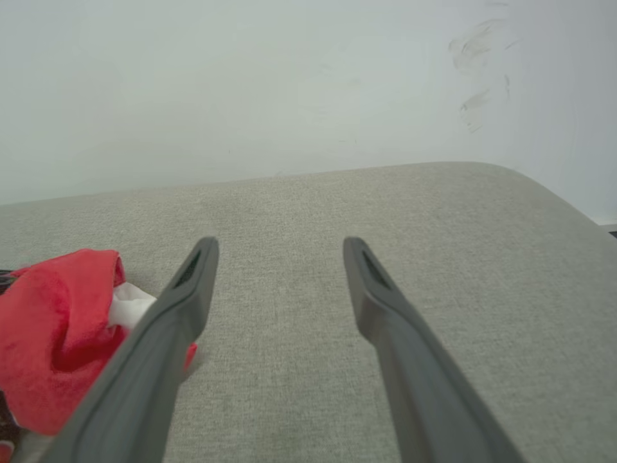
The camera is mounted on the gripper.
point 584,133 distance from viewpoint:
0.626 m.
farther one between the pale wall at pixel 252,84 and the garment at pixel 39,321:
The pale wall.
point 13,324 observed depth:
0.139 m.
point 516,168 distance from viewpoint:
0.651 m.
point 213,42 observed depth:
0.462 m.
point 306,141 camera distance:
0.570 m.
nearer item, point 454,53 vs point 607,418:
Point 607,418.
